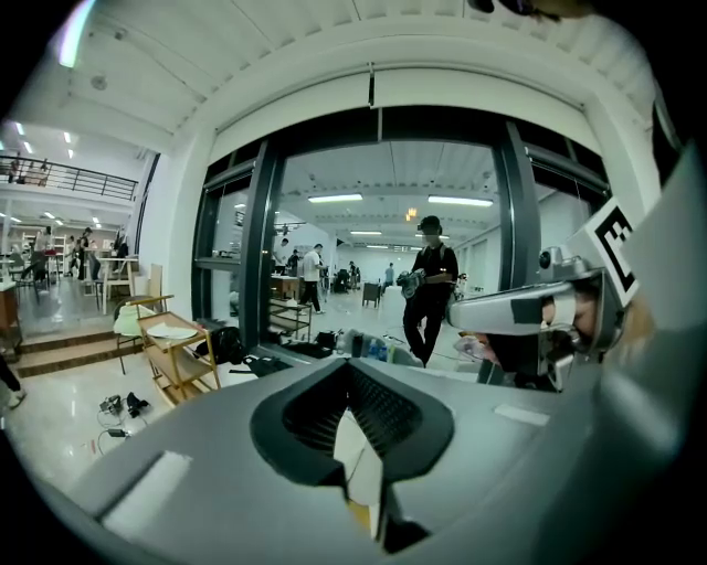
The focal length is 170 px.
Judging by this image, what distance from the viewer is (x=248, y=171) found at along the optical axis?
3.515ft

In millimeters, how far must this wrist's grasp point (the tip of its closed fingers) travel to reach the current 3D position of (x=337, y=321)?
3552

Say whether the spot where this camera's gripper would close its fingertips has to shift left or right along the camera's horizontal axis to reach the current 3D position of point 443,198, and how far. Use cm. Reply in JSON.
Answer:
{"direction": "right", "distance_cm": 157.7}

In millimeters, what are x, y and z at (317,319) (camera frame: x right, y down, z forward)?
(-728, 863, 3578)

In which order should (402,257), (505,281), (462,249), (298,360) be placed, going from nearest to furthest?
(505,281), (298,360), (402,257), (462,249)

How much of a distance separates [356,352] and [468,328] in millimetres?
1290

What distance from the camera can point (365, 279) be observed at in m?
4.716

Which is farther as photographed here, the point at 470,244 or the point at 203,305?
the point at 470,244

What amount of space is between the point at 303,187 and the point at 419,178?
2.348 metres

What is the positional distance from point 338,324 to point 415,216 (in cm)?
339.7

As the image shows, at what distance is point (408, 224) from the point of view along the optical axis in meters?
4.134

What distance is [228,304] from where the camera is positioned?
1.741 meters

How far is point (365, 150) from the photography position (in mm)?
2075

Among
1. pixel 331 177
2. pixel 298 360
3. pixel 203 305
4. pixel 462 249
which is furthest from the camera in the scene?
pixel 462 249

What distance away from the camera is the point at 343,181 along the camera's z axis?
9.867 feet

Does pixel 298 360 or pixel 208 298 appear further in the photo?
pixel 208 298

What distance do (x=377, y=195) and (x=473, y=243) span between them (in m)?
3.648

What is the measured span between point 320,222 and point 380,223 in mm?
1628

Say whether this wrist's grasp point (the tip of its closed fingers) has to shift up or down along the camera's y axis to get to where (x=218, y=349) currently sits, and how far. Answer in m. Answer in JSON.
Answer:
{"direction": "down", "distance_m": 0.456}

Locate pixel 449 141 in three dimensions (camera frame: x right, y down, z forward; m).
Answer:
(0.679, -0.960, 0.853)

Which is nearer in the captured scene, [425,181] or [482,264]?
[425,181]

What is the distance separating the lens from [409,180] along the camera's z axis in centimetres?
268.9

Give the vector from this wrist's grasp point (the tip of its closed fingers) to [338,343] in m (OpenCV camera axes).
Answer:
(-0.107, 0.467, 1.201)

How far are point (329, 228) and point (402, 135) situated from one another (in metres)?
3.647

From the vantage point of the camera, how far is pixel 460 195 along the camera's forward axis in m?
2.674

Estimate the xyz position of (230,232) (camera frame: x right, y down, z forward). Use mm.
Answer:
(-1200, -482, 1423)

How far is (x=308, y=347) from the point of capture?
4.106 ft
